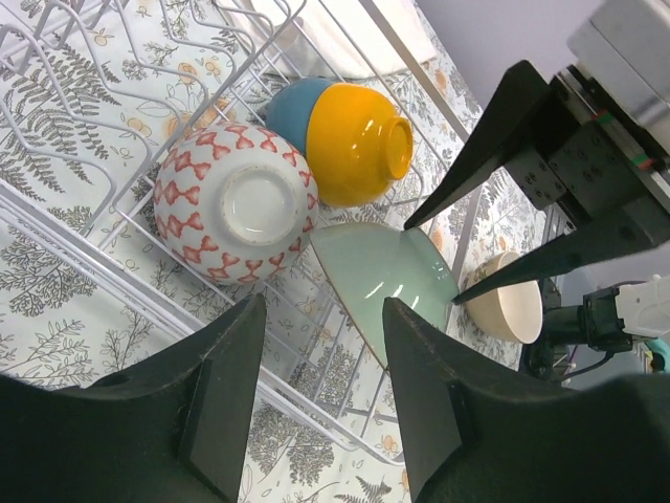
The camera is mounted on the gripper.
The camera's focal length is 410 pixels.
To reach the orange-yellow bowl at [359, 141], which vertical direction in the picture must the white cloth at [315, 20] travel? -> down
If the goal is clearance from the white cloth at [315, 20], is the correct sideways move for the gripper right or left? -> right
To be placed on the white cloth at [315, 20], does the white bowl at [236, 196] have to go down or up in the frame? -> up
To bring the pale green bowl at [373, 262] to the white bowl at [236, 196], is the motion to the right or to the left in the image? -> left
Which direction, right or left, gets the white bowl at [236, 196] over to the orange-yellow bowl at [359, 141]? -> right
